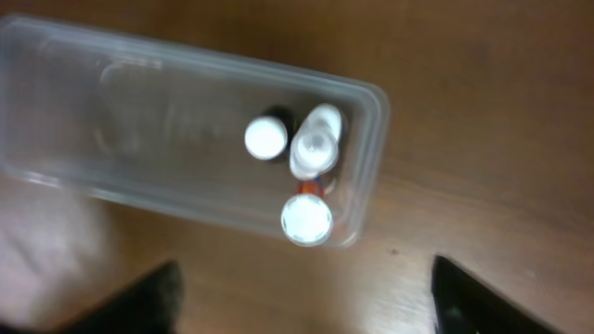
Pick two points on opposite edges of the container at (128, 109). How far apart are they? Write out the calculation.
True span ≈ 19.3 cm
Edge pixels: (165, 212), (198, 49)
Span in the image = √((198 − 165)² + (212 − 49)²) = 166 px
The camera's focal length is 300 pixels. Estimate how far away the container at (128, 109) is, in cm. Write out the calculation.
Depth = focal length × true span ÷ span in the image = 300 × 19.3 ÷ 166 = 34.9 cm
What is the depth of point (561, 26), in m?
0.299
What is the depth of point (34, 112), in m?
0.353
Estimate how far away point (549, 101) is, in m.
0.310
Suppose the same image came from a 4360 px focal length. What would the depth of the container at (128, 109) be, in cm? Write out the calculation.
Depth = focal length × true span ÷ span in the image = 4360 × 19.3 ÷ 166 = 506.9 cm
